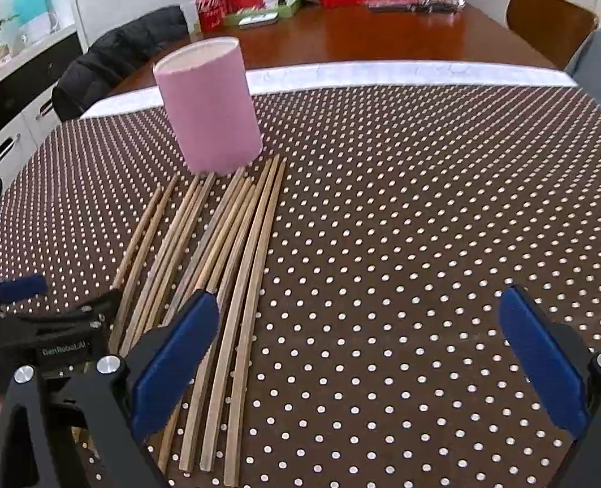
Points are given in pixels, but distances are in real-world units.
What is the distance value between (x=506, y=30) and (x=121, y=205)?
758mm

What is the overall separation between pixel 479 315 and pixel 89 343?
230mm

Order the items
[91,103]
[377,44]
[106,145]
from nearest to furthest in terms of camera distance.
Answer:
[106,145] → [377,44] → [91,103]

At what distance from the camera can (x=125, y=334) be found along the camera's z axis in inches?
8.49

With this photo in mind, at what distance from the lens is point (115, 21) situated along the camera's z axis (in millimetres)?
1074

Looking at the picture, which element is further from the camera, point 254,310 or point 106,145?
point 106,145

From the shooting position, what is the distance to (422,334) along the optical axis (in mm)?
184

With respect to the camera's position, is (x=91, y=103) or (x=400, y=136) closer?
(x=400, y=136)

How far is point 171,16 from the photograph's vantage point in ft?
2.675

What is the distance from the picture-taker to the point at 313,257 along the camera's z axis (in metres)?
0.236

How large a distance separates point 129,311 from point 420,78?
1.346 feet

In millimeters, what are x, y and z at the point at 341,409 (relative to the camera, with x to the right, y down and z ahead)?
(18, 87, 167)

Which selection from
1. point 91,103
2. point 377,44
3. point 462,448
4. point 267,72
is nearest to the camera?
point 462,448

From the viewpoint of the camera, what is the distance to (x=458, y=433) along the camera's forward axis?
143mm

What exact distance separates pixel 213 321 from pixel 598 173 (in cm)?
33.1

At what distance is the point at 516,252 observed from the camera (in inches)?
7.91

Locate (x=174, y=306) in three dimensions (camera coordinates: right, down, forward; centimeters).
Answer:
(-8.6, 4.4, 22.5)

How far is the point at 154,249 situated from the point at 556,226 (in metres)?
0.311

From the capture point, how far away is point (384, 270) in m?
0.218

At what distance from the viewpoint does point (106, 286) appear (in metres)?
0.251

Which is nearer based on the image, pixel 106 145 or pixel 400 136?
pixel 400 136

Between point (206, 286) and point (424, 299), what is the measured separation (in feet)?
0.473

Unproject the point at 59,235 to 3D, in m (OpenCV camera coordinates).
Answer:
(-0.254, 0.002, 0.303)
